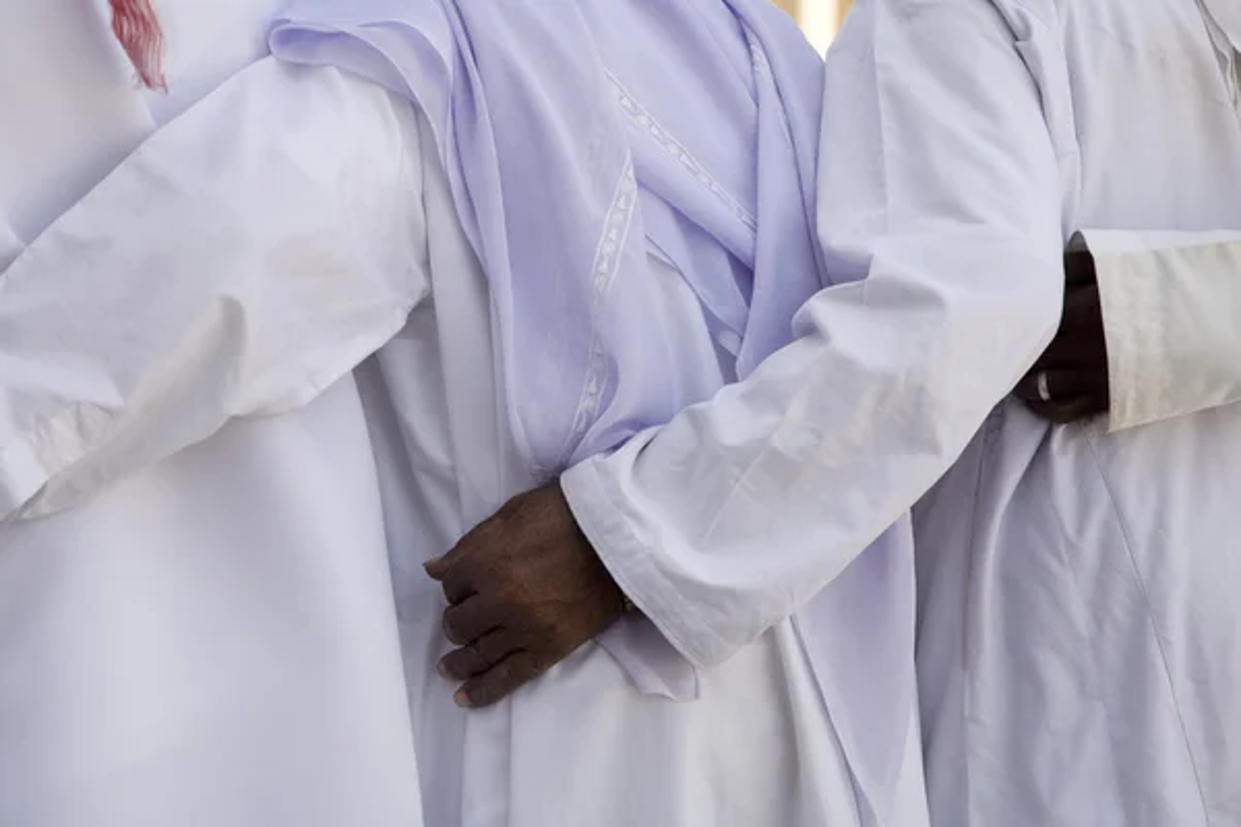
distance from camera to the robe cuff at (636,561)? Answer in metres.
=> ~1.40 m.
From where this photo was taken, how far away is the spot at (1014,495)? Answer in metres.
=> ~1.56 m.
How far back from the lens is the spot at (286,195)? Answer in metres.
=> ~1.34 m.
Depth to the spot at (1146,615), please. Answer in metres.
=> ~1.50 m.
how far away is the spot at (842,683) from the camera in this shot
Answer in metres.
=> ~1.46 m.
